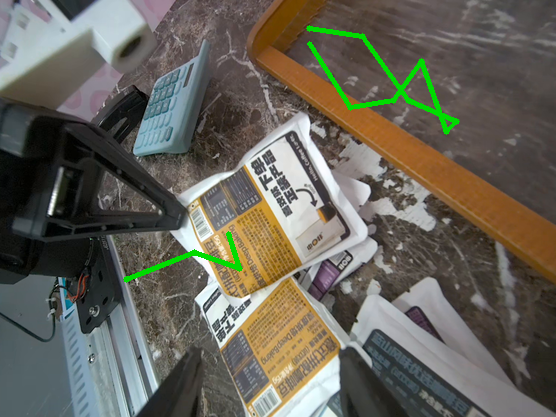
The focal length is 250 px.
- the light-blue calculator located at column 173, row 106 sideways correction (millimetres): 125 left
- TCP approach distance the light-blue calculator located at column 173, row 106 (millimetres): 278
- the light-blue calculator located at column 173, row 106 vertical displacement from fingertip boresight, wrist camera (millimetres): 69 up
